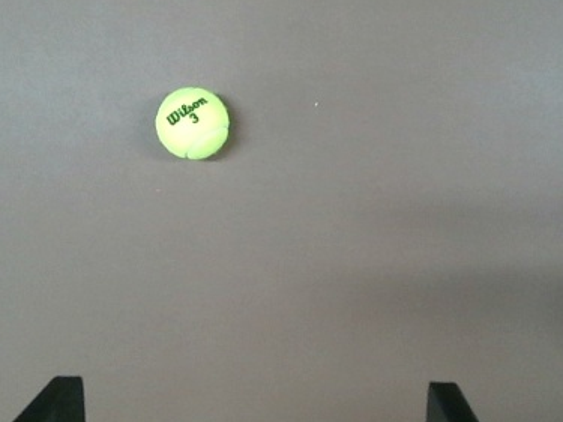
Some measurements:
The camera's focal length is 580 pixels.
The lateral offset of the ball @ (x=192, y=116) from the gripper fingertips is 8.2 cm to the left.
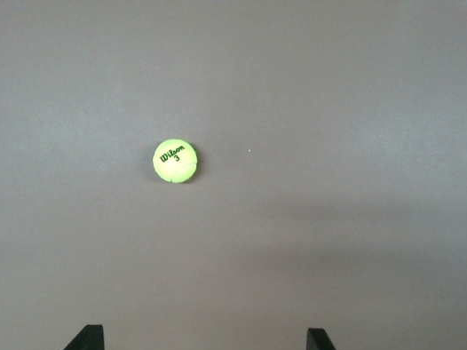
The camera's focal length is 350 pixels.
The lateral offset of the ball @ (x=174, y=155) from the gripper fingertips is 7.1 cm to the left.
